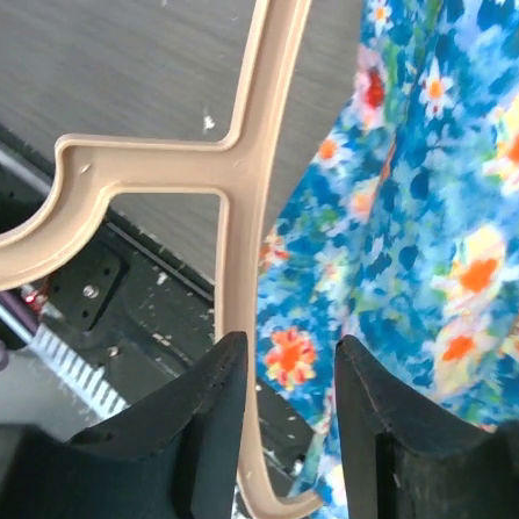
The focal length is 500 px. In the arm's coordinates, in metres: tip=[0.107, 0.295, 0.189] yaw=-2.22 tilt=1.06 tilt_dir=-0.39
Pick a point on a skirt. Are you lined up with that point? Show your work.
Skirt: at (485, 209)
Spot straight below the gripper: (413, 348)
Error right in the image ~ 0.052 m
Error up in the image ~ 0.055 m
Image right, in the arm's axes = (cos(yaw), sin(yaw)) = (cos(-2.22), sin(-2.22)) = (-0.605, -0.797)
Image up, in the arm's axes = (-sin(yaw), cos(yaw)) = (0.797, -0.605)
Move = error right * image right + error up * image up = 0.052 * (-0.605, -0.797) + 0.055 * (0.797, -0.605) = (0.012, -0.075) m
Goal = tip + move = (0.107, 0.295) + (0.012, -0.075) = (0.119, 0.220) m
Distance to move = sqrt(0.012**2 + (-0.075)**2) = 0.076 m
Lined up (within 0.02 m)? 0.076 >= 0.02, so no
